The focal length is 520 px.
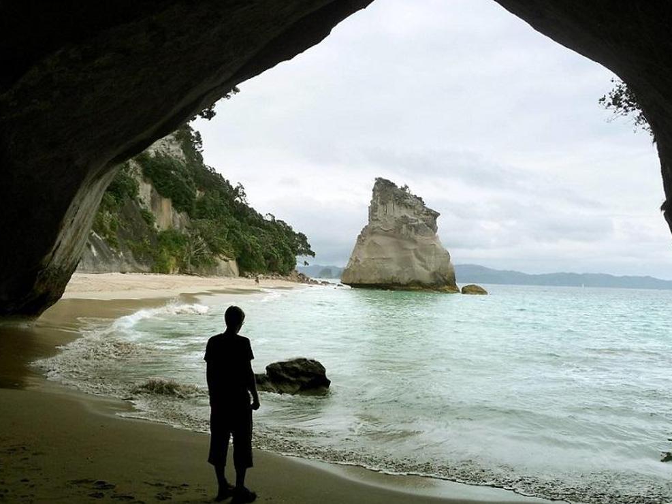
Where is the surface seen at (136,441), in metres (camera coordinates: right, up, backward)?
(-2.06, -1.95, -5.43)

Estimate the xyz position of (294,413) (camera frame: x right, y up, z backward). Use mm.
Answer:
(-643, -2501, -8123)

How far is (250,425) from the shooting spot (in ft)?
13.6

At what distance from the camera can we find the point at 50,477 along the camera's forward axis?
4.07 meters

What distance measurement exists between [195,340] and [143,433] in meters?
10.1

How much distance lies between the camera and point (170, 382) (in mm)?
8694

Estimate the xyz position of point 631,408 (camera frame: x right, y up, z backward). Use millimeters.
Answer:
(5542, -2945, -9692)

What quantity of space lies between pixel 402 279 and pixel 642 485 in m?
71.8

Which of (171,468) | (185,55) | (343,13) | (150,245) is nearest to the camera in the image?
(171,468)

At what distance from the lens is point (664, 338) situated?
27.1 metres

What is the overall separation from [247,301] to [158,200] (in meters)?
21.8

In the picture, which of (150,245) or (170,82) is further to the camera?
(150,245)

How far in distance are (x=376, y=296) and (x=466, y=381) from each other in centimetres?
4933

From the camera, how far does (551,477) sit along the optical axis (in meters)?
5.79

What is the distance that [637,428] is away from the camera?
27.2 feet

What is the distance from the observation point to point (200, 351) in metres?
13.5

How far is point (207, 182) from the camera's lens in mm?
63341

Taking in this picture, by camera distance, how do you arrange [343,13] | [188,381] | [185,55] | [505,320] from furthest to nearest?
1. [505,320]
2. [188,381]
3. [343,13]
4. [185,55]

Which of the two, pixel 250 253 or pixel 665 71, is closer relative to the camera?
pixel 665 71

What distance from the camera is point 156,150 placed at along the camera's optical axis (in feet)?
177

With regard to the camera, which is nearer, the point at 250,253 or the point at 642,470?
the point at 642,470

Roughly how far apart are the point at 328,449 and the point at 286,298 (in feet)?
120

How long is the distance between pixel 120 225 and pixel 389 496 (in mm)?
42188
